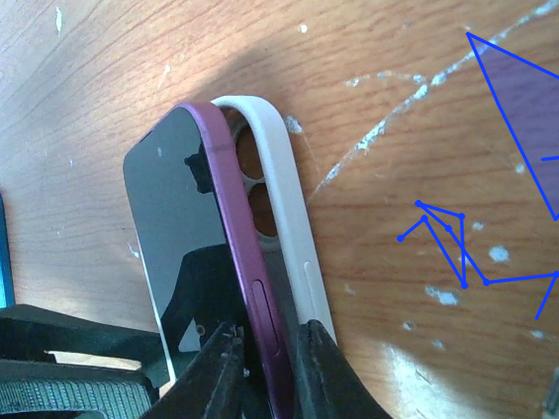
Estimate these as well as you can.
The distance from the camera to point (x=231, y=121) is 4.3 inches.
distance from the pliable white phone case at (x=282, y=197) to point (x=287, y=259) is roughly 0.6 inches
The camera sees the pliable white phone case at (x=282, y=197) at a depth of 3.9 inches.
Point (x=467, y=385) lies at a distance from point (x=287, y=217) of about 2.2 inches.
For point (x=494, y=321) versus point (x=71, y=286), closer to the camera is point (x=494, y=321).
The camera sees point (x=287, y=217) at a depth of 4.0 inches.
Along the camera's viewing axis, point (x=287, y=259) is 4.0 inches out.
